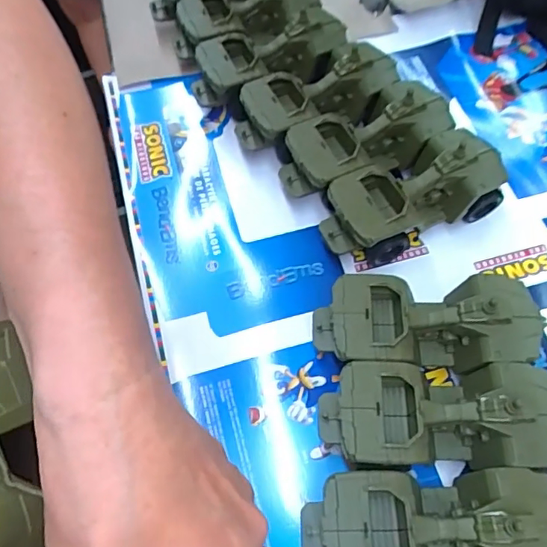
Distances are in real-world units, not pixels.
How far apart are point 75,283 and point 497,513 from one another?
33.3 centimetres

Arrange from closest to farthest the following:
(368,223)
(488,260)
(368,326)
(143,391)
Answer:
1. (143,391)
2. (368,326)
3. (368,223)
4. (488,260)

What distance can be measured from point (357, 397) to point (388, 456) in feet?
0.160

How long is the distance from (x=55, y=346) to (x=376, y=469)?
303 millimetres

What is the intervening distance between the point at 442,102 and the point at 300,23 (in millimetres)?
184

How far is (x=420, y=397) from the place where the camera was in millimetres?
410

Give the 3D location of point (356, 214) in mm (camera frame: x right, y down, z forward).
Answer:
(78, -56, 495)

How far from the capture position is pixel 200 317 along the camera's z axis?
519mm

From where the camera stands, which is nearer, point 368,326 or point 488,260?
point 368,326

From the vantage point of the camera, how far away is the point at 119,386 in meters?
0.160

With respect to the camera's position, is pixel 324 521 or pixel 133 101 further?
pixel 133 101

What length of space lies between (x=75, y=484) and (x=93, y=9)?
1013 millimetres

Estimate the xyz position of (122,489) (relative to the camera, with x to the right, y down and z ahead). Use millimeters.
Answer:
(-44, 62, 152)

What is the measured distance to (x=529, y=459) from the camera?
38.6 cm

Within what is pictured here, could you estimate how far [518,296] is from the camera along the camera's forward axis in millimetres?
446

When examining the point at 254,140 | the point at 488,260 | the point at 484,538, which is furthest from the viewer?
the point at 254,140

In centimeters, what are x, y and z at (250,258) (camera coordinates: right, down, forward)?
(-2.4, -1.6, 55.0)

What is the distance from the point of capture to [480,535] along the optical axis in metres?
0.359

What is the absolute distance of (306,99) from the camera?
1.813 ft

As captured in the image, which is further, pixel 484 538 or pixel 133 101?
pixel 133 101

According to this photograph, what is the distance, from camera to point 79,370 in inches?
6.19

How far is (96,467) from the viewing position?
0.151 m

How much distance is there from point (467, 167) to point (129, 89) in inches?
16.81
